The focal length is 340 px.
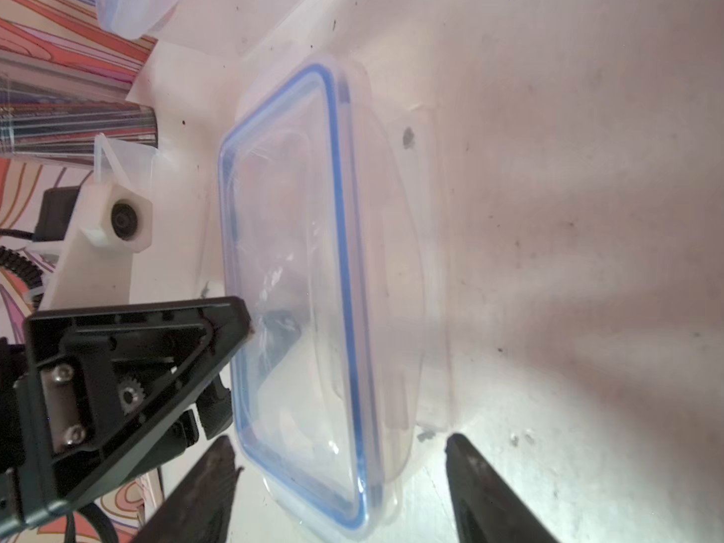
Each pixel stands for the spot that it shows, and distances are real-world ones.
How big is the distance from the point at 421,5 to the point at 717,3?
89 millimetres

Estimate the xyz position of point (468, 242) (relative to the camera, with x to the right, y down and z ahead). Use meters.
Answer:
(0.039, -0.010, 0.128)

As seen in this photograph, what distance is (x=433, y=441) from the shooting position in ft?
0.482

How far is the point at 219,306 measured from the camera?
0.444ft

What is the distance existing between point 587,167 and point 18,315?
715 mm

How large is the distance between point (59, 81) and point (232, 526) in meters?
0.645

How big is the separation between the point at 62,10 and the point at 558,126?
0.570 m

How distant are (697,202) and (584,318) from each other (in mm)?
37

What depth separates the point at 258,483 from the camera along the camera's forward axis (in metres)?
0.271

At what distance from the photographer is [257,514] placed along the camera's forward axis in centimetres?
27.3

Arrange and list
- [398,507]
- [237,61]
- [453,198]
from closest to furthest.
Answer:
[453,198]
[398,507]
[237,61]

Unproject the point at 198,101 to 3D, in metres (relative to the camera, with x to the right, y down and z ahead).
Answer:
(-0.163, -0.157, 0.317)

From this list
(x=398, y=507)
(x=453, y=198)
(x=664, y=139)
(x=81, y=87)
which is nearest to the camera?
(x=664, y=139)

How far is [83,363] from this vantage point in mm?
126

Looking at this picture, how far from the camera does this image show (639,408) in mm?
98

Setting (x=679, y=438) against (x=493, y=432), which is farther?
(x=493, y=432)

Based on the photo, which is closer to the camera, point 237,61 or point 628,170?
point 628,170

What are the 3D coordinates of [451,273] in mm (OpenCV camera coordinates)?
(34, 1, 135)

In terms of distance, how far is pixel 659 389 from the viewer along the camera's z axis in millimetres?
95

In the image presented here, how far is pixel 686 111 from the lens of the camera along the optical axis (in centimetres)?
8.7

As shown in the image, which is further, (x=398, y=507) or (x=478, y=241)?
(x=398, y=507)

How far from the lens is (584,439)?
0.108 metres
